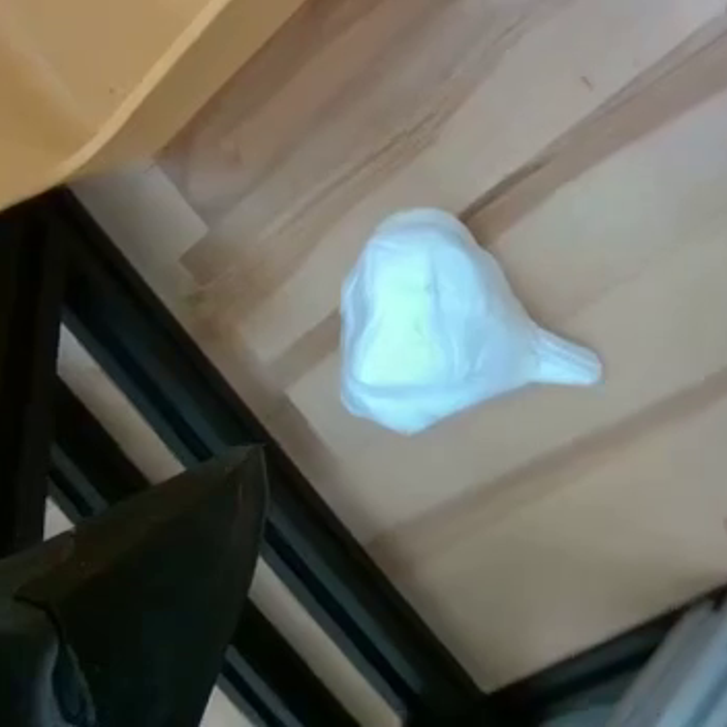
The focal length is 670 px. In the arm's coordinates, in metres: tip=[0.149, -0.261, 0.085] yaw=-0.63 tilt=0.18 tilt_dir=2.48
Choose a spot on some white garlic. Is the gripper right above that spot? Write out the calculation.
White garlic: pixel (438, 323)
Going straight down, the gripper lands at: (541, 315)
Gap right in the picture ~ -0.027 m
Gap up in the picture ~ 0.004 m
Picture right, in the arm's axes = (cos(yaw), sin(yaw)) = (cos(-0.63), sin(-0.63)) = (0.808, -0.589)
Picture up, in the arm's axes = (-sin(yaw), cos(yaw)) = (0.589, 0.808)
Move = gap right * picture right + gap up * picture up = -0.027 * (0.808, -0.589) + 0.004 * (0.589, 0.808) = (-0.019, 0.019) m
New position = tip + move = (0.149, -0.261) + (-0.019, 0.019) = (0.130, -0.242) m
Distance to move = sqrt((-0.019)**2 + 0.019**2) = 0.027 m
Lined up (within 0.02 m)? 0.027 >= 0.02, so no
